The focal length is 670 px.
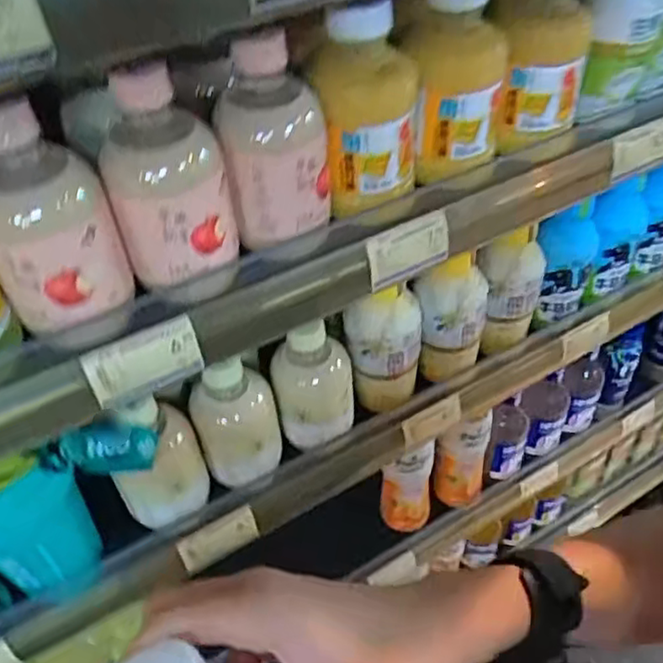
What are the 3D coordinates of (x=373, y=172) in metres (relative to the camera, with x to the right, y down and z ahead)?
(0.028, -0.108, 0.452)

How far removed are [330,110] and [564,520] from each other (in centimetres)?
87.4

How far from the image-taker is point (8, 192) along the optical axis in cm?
34.1

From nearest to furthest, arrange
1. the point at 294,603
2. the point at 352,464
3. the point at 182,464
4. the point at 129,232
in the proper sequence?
1. the point at 294,603
2. the point at 129,232
3. the point at 182,464
4. the point at 352,464

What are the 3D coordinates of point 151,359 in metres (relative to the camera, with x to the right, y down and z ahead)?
(-0.109, 0.017, 0.409)

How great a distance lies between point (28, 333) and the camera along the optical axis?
39.6 centimetres

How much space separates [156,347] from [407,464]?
1.302 feet

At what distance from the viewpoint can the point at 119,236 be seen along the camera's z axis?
387 millimetres

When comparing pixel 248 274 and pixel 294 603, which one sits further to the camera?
pixel 248 274

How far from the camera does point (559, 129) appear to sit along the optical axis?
505 mm

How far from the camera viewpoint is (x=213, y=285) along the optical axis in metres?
0.416

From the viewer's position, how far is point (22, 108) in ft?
1.062

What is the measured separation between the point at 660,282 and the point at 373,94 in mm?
441

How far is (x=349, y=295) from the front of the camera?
18.37 inches

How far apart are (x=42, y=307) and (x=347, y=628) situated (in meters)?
0.234

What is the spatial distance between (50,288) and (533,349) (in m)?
0.469

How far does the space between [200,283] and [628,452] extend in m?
0.930

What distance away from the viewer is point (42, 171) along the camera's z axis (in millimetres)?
346

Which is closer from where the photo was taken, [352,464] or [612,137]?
[612,137]

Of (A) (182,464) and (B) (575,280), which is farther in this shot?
(B) (575,280)

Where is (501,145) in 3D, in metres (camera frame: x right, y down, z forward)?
(0.128, -0.140, 0.497)

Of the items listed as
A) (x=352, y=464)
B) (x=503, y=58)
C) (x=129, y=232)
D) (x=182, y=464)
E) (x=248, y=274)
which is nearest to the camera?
(x=129, y=232)

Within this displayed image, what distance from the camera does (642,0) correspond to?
1.725 feet
